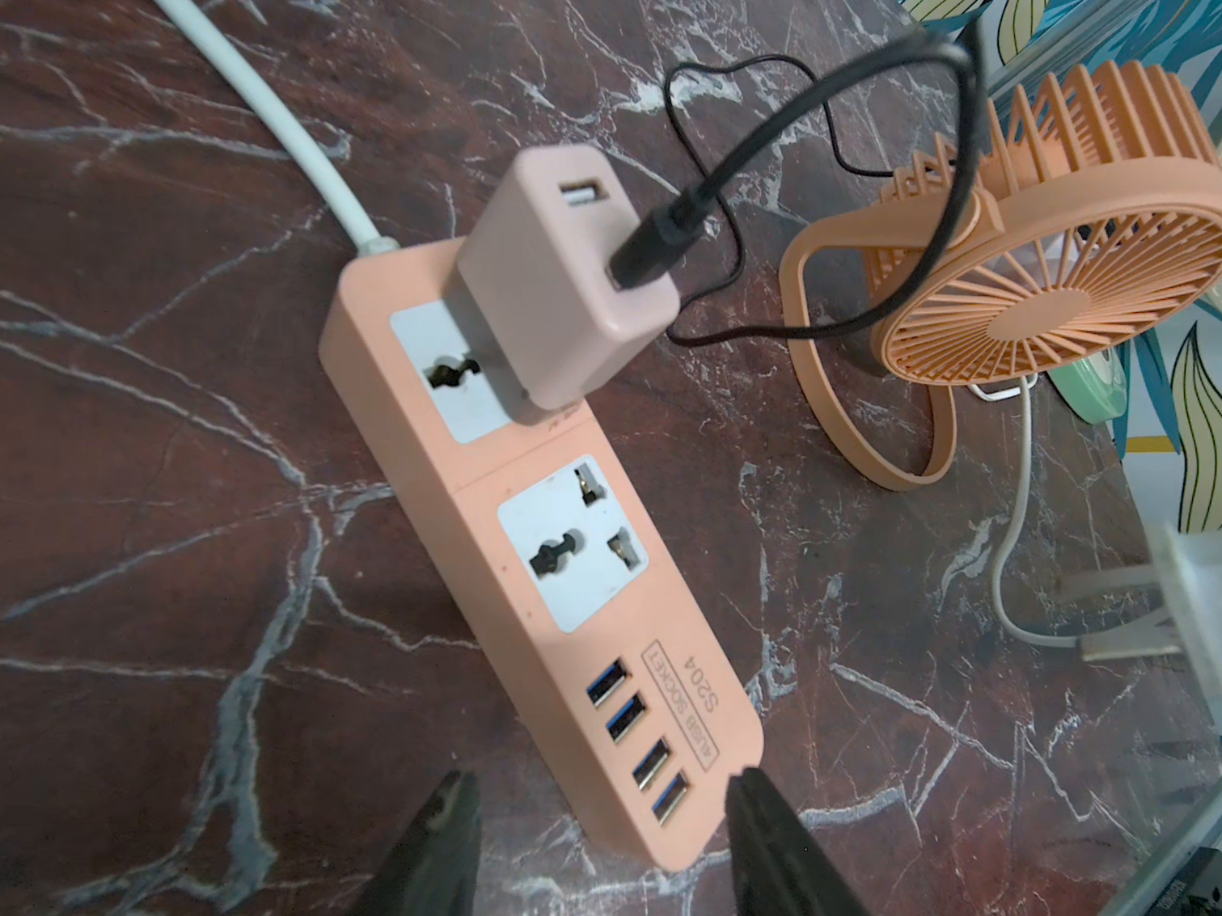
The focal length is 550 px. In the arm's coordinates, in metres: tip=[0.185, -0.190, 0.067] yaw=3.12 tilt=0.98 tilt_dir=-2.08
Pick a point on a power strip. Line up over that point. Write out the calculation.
Power strip: at (530, 520)
Going straight down, the gripper lands at: (472, 761)
Error right in the image ≈ -0.001 m
Error up in the image ≈ 0.052 m
Image right, in the arm's axes = (cos(yaw), sin(yaw)) = (cos(3.12), sin(3.12)) = (-1.000, 0.022)
Image up, in the arm's axes = (-sin(yaw), cos(yaw)) = (-0.022, -1.000)
Move = error right · image right + error up · image up = -0.001 · (-1.000, 0.022) + 0.052 · (-0.022, -1.000) = (0.000, -0.052) m
Target = tip + move = (0.185, -0.190) + (0.000, -0.052) = (0.185, -0.242) m
Distance to move = √(0.000² + (-0.052)²) = 0.052 m
Lined up before moving (within 0.02 m)? 0.052 ≥ 0.02, so no
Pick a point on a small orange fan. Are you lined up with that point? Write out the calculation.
Small orange fan: at (1101, 230)
Going straight down, the gripper lands at: (472, 761)
Error right in the image ≈ 0.183 m
Error up in the image ≈ 0.164 m
Image right, in the arm's axes = (cos(yaw), sin(yaw)) = (cos(3.12), sin(3.12)) = (-1.000, 0.022)
Image up, in the arm's axes = (-sin(yaw), cos(yaw)) = (-0.022, -1.000)
Move = error right · image right + error up · image up = 0.183 · (-1.000, 0.022) + 0.164 · (-0.022, -1.000) = (-0.187, -0.160) m
Target = tip + move = (0.185, -0.190) + (-0.187, -0.160) = (-0.002, -0.350) m
Distance to move = √((-0.187)² + (-0.160)²) = 0.246 m
Lined up (within 0.02 m)? 0.246 ≥ 0.02, so no
